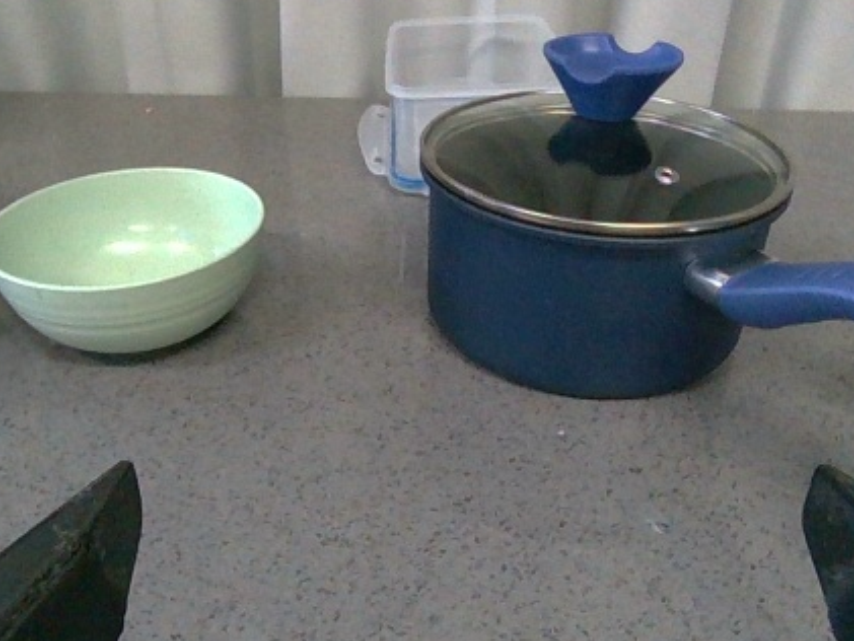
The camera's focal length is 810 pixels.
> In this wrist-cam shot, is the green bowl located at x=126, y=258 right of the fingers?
no
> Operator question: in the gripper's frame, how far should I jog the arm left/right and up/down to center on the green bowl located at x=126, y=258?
15.3 centimeters to the left and 12.9 centimeters down.
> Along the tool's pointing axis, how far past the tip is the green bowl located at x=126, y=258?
Approx. 31.7 centimeters.
